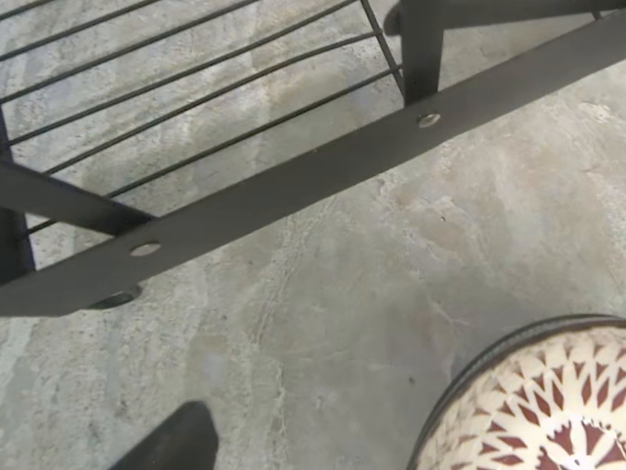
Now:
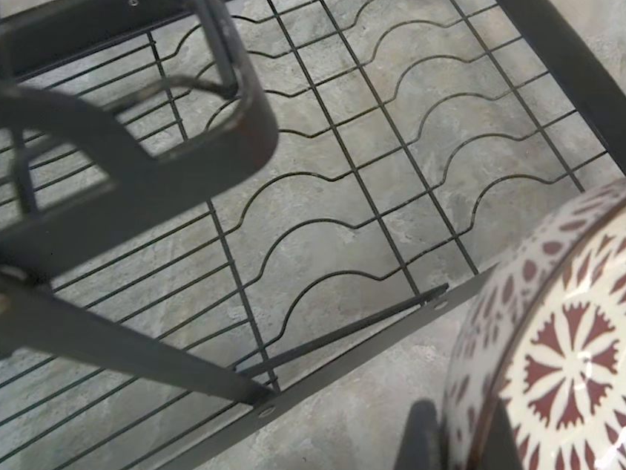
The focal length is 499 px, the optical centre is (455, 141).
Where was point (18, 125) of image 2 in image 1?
moved
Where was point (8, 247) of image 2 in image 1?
moved
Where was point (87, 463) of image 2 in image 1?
[161, 188]
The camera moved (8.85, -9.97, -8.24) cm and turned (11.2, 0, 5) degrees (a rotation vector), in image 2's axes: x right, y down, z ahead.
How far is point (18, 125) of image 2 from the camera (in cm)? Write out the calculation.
Match in image 1: it moved, so can't triangulate
Estimated depth ≈ 6.5 cm
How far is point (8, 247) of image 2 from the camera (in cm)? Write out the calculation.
Match in image 1: it moved, so can't triangulate
Estimated depth ≈ 8.0 cm
